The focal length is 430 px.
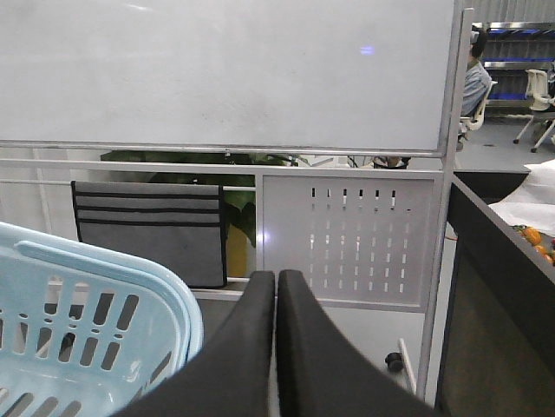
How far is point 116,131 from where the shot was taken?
42.58 inches

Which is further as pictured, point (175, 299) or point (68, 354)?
point (68, 354)

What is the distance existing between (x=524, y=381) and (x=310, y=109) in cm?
68.4

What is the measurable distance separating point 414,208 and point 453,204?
0.09 m

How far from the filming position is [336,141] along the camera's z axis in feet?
3.37

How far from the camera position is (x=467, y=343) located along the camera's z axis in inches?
39.19

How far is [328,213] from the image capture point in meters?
1.08

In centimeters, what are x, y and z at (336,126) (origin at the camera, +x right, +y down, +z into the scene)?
(14.4, -16.5, 101.7)

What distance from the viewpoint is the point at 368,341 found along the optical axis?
1644mm

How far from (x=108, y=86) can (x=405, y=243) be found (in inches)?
32.72

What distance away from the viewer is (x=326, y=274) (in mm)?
1143

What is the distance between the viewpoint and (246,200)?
1585mm

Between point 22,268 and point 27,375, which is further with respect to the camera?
point 27,375

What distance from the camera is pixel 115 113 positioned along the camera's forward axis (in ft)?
3.50

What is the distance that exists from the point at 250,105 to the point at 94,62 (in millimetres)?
386

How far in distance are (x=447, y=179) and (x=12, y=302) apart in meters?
0.93

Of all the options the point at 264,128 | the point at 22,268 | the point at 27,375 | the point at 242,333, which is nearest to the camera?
the point at 242,333

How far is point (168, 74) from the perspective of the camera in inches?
40.31

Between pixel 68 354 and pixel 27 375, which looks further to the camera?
pixel 27 375

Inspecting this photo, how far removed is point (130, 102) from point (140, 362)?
2.834 feet

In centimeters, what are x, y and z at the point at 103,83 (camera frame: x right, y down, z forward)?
(-41.7, -27.3, 104.9)

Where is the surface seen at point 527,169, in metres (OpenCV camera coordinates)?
(0.654, -0.068, 1.116)

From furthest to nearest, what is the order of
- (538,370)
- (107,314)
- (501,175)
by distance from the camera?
(501,175) > (538,370) > (107,314)
